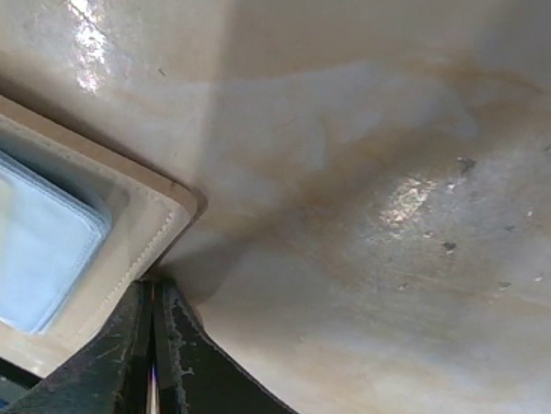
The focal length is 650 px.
depth of point (281, 398)
Answer:
179 millimeters
How long would a straight line from point (394, 139) to point (30, 91) be?
Answer:
59 millimeters
Point (30, 91) vs point (482, 100): is the first one nearer the camera? Return a boolean.
Answer:
false
Give me the depth of point (257, 302).
Answer:
137 millimeters
